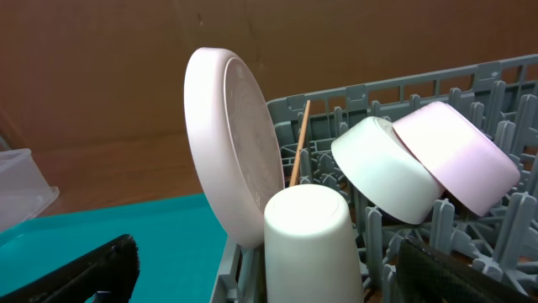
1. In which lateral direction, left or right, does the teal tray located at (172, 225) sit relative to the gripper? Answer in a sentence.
With respect to the fingers, the teal tray located at (172, 225) is located on the left.
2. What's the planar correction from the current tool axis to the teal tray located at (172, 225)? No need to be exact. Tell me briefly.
Move 13 centimeters to the left and 19 centimeters down.
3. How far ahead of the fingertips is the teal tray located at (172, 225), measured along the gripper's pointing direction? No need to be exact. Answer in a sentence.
The remaining forward travel before the fingers are even with the teal tray located at (172, 225) is 23 centimeters.
